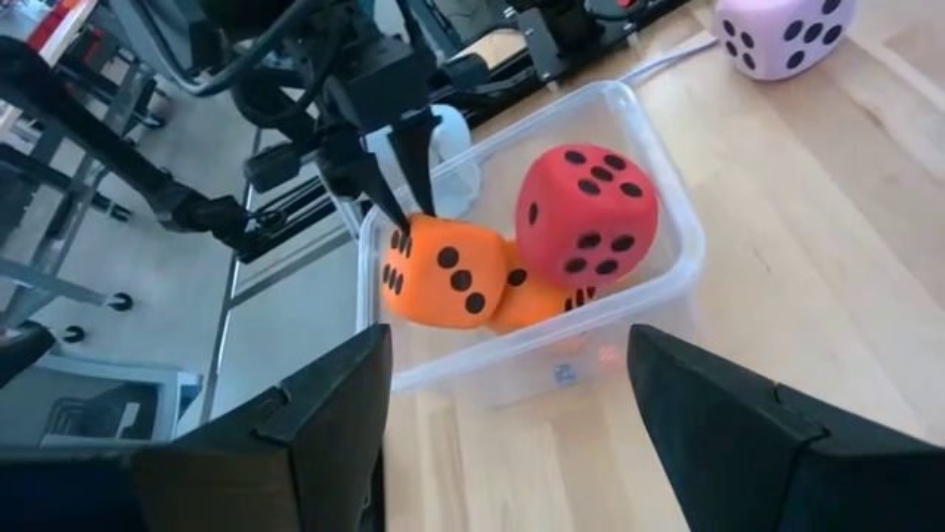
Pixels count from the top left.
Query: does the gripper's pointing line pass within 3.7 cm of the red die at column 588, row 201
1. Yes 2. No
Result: 2
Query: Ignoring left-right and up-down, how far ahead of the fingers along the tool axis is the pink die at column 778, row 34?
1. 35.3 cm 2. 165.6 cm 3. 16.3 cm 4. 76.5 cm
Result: 1
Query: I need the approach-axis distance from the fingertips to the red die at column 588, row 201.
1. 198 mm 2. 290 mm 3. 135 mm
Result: 1
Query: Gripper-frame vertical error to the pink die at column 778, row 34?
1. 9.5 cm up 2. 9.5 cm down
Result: 1
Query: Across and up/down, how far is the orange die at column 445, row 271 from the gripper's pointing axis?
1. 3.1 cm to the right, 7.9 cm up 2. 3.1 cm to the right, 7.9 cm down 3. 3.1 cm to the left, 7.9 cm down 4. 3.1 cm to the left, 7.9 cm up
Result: 3
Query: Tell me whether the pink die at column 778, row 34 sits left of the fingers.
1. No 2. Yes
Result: 1
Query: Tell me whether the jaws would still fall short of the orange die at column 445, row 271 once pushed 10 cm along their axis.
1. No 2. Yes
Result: 2
